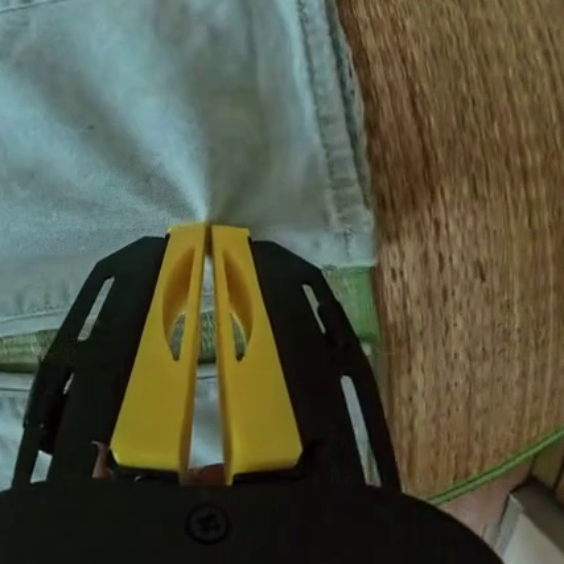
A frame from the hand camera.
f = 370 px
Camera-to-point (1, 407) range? 217 mm
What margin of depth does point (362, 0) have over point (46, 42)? 43 mm
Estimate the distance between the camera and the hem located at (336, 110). 227 mm
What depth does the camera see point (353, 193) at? 239 mm
